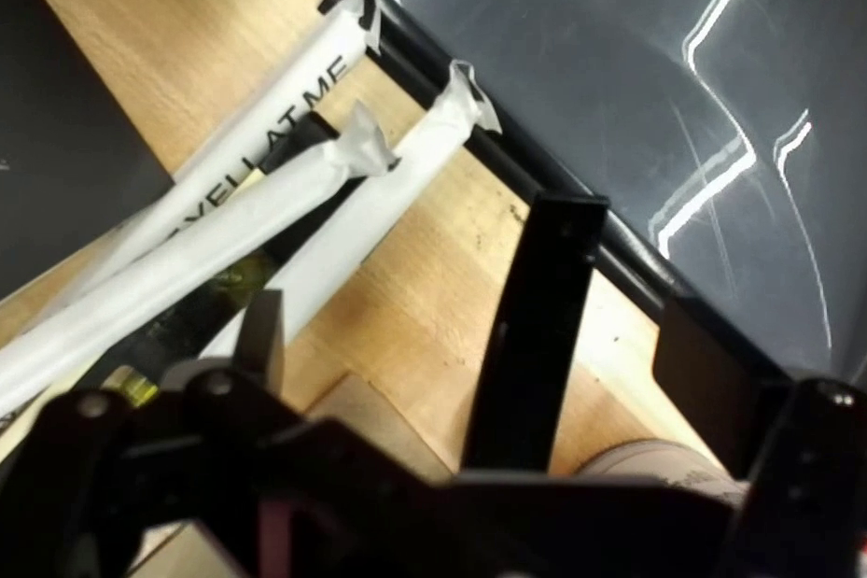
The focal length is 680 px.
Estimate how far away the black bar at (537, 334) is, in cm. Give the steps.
True span ≈ 1.7 cm
Opposite edges: (492, 324), (575, 343)
Span in the image = √((575 - 492)² + (343 - 324)²) = 85 px
Depth = focal length × true span / span in the image = 680 × 1.7 / 85 = 13.6 cm
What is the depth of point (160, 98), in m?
0.21
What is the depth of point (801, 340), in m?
0.24
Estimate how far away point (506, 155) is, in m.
0.23
